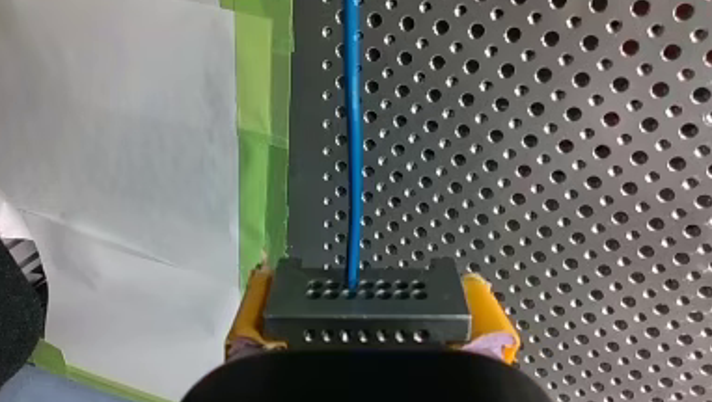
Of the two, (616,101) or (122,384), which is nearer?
(616,101)

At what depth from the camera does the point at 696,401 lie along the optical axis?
386 mm

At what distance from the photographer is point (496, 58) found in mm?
322

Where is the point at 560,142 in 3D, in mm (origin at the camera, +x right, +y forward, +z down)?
(122, 336, -35)

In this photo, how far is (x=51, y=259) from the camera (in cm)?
60.9

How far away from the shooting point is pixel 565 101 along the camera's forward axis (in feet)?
1.05

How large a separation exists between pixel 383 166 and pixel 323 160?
4.4 cm

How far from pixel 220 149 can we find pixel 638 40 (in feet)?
0.93

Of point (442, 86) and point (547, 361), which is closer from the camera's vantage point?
point (442, 86)

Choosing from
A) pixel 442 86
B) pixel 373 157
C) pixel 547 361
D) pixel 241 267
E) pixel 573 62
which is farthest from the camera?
pixel 241 267

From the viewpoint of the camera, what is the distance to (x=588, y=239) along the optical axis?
35.6 centimetres

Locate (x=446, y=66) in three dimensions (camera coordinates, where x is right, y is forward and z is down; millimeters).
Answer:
(54, 334, -80)

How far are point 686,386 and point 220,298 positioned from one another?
371 mm

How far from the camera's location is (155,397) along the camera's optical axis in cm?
63.0

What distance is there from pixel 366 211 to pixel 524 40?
15.8cm

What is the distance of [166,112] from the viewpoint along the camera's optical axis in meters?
0.43

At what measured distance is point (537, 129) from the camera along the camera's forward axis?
33.3 cm
